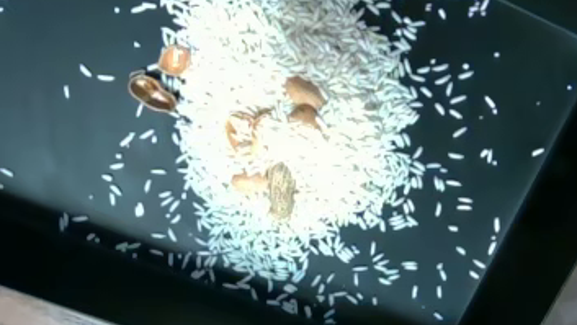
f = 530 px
How far into the scene is the surface at (x=31, y=294), counting from the camera? No need to be exact. Don't use digits.
twenty centimetres
In this photo, does the surface at (x=272, y=44) lie less than 30 centimetres from the point the shot was taken from? Return a boolean.
true
So how far is the surface at (x=23, y=92) from the surface at (x=277, y=31)? No need to be exact. Don't use digits.
eleven centimetres
Estimate the distance between the camera and the surface at (x=277, y=31). No need to be exact. Don't use digits.
twenty-two centimetres
what depth is the surface at (x=103, y=28) at
No need to be exact. Don't use digits.
twenty-two centimetres
What is the true 3D distance from the surface at (x=527, y=255) to the surface at (x=319, y=66)? No need to be exact. Don't use digits.
thirteen centimetres
